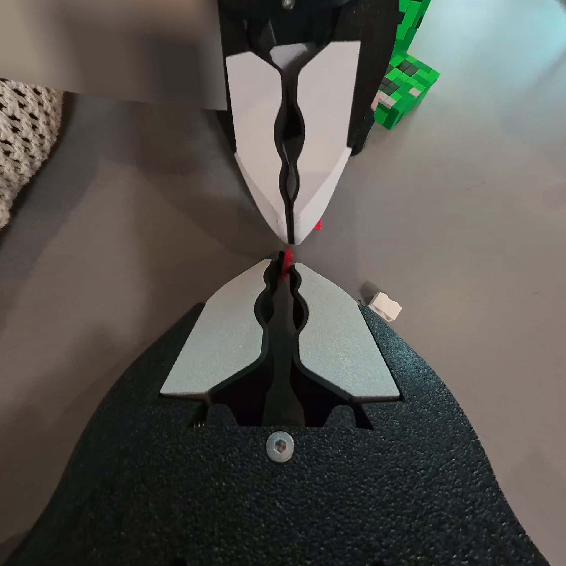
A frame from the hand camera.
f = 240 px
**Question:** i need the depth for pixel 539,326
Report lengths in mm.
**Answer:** 156

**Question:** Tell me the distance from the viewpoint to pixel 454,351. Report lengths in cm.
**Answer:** 14.8

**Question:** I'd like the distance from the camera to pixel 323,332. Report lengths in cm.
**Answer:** 8.2

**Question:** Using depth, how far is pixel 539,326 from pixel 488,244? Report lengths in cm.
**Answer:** 6.2

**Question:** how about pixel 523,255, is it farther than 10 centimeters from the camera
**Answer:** yes

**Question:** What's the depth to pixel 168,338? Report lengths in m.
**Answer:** 0.079

